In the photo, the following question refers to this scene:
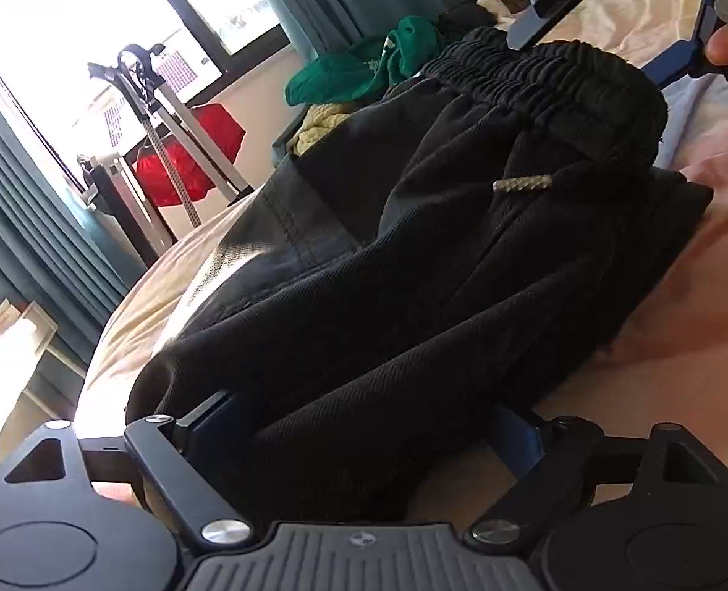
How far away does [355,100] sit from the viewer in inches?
56.73

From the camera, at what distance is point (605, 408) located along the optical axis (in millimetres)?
143

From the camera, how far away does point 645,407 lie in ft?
0.440

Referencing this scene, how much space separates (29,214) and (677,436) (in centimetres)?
196.2

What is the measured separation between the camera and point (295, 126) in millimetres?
1511

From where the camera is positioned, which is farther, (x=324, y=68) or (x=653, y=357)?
(x=324, y=68)

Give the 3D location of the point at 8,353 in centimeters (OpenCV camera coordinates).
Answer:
(-119.0, 19.9, 119.8)

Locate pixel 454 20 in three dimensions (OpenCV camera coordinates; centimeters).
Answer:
(29.1, -87.8, 126.4)

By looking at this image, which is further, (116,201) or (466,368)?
(116,201)

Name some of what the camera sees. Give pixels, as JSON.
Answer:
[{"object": "metal-tipped drawstring", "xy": [523, 183]}, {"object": "black garment", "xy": [421, 241]}, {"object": "elastic waistband", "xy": [544, 86]}]

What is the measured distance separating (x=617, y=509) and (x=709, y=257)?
150 millimetres

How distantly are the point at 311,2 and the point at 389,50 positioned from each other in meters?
0.390

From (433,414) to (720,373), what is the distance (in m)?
0.103

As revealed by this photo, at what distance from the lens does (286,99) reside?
1.530 m

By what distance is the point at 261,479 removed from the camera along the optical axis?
126mm

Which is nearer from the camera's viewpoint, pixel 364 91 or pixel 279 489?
pixel 279 489

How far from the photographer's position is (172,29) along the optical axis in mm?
1562

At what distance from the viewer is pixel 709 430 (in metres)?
0.112
